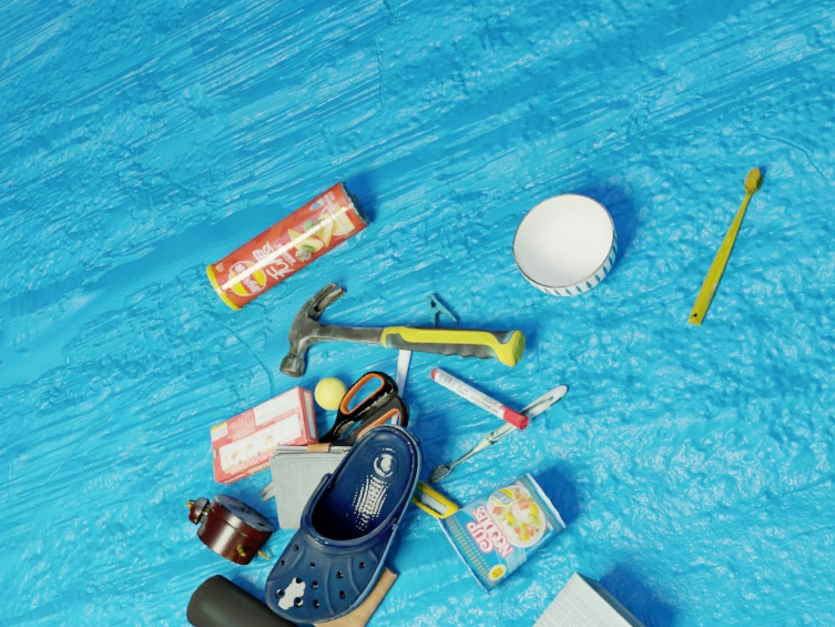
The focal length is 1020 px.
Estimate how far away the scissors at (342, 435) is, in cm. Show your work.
Edge pixels: (260, 491), (407, 412)
Physical size across the view ≈ 20.4 cm
Size in pixels = √((407 - 260)² + (491 - 412)²) = 167 px
Depth = focal length × physical size / size in pixels = 1020 × 20.4 / 167 = 124.6 cm
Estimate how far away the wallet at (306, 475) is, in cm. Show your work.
Edge pixels: (338, 446), (283, 529)
Physical size across the view ≈ 11.8 cm
Size in pixels = √((338 - 283)² + (529 - 446)²) = 100 px
Depth = focal length × physical size / size in pixels = 1020 × 11.8 / 100 = 120.4 cm
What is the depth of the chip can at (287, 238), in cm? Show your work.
Edge pixels: (216, 292), (356, 202)
Physical size across the view ≈ 21.9 cm
Size in pixels = √((356 - 216)² + (292 - 202)²) = 166 px
Depth = focal length × physical size / size in pixels = 1020 × 21.9 / 166 = 134.6 cm
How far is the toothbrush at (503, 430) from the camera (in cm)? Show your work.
Edge pixels: (427, 479), (567, 387)
Physical size across the view ≈ 19.0 cm
Size in pixels = √((567 - 427)² + (479 - 387)²) = 168 px
Depth = focal length × physical size / size in pixels = 1020 × 19.0 / 168 = 115.4 cm
